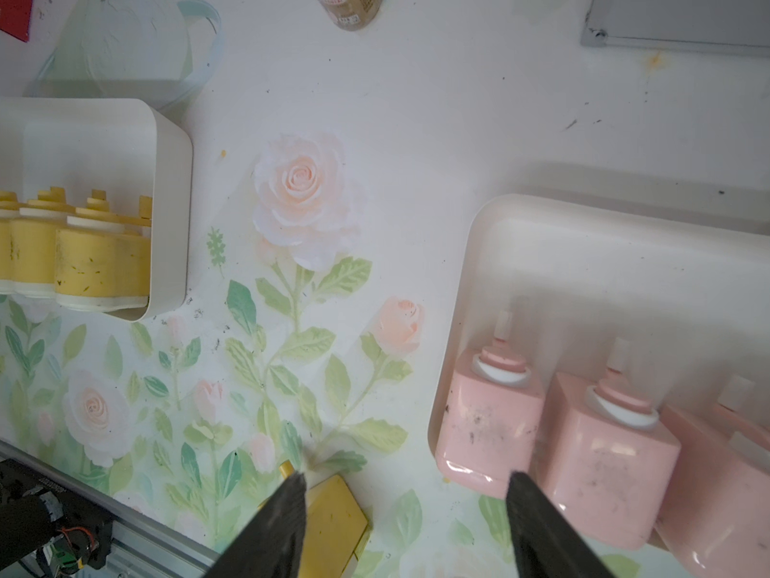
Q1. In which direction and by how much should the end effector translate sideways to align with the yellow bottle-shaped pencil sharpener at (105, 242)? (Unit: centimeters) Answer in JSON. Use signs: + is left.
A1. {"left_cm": 25.0}

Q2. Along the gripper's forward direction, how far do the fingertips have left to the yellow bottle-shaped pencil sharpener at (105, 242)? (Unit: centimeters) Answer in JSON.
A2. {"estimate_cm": 19.4}

